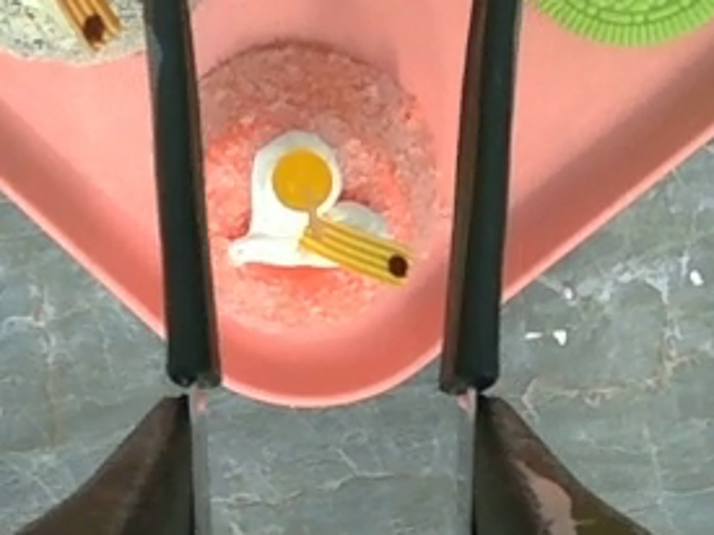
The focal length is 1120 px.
* **more distant of point x=369, y=281 / point x=125, y=531:** Point x=369, y=281
* **point x=494, y=481 depth from viewpoint:** 11.5 cm
* **depth reading for point x=131, y=232:** 23.2 cm
* **sensor-to-point x=691, y=453 distance:** 25.9 cm
* **distance camera to point x=450, y=81:** 22.2 cm
